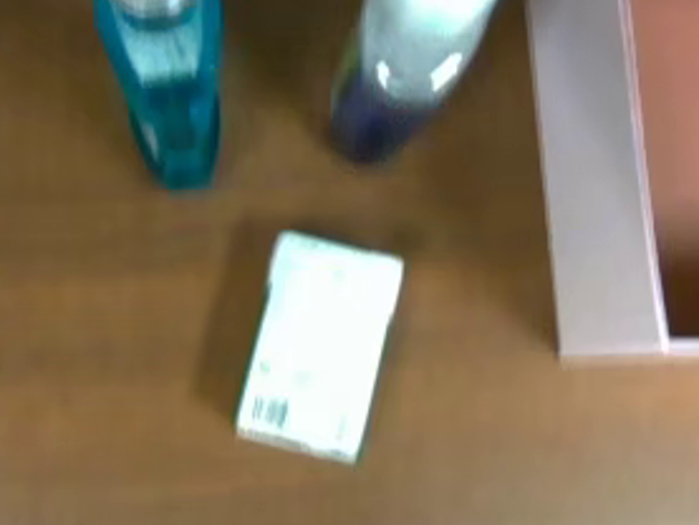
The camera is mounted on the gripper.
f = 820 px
<question>Need to know if the surface at <147, 69> is further from the camera than the surface at <215, 508>.
A. No B. Yes</question>
<answer>A</answer>
<question>If I drew a straight line from the surface at <652, 165> to the surface at <122, 251>, how long would it be?
A. 430 mm B. 165 mm C. 266 mm D. 694 mm</question>
<answer>C</answer>
<question>depth of the surface at <352, 488>
A. 1087 mm B. 634 mm C. 370 mm</question>
<answer>C</answer>
<question>Find the real distance, not the image one, between the surface at <642, 498> and the surface at <372, 321>.
A. 85 mm B. 157 mm</question>
<answer>B</answer>
